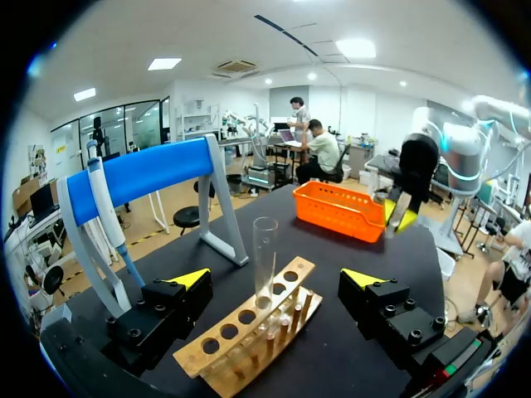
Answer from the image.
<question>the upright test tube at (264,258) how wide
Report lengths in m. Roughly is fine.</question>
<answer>Around 0.02 metres.</answer>
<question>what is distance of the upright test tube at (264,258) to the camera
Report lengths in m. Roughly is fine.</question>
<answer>Around 0.15 metres.</answer>
